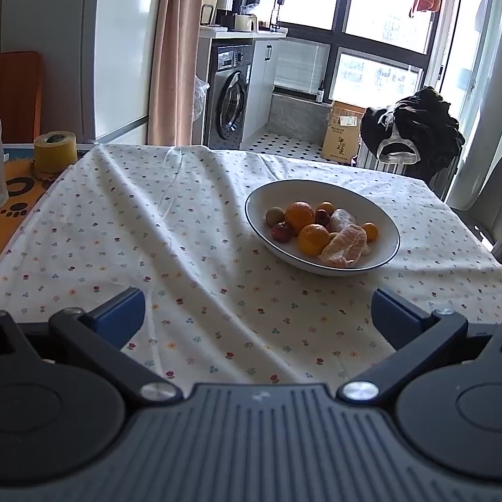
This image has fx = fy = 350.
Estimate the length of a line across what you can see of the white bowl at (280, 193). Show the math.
Actual span ≈ 20.3 cm
Edge pixels: (245, 203), (396, 253)
Apparent span = √((396 - 245)² + (253 - 203)²) = 159 px
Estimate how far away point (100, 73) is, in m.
0.947
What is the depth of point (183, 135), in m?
1.471
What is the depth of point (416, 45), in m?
2.415
